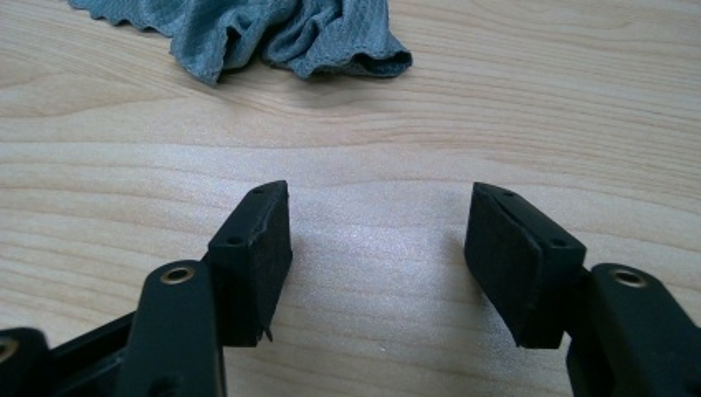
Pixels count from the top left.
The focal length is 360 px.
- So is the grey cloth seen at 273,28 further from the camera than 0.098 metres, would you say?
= Yes.
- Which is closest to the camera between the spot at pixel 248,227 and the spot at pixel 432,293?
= spot at pixel 248,227
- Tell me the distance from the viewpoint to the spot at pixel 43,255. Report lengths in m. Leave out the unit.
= 0.108
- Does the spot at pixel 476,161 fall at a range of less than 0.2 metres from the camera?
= Yes.
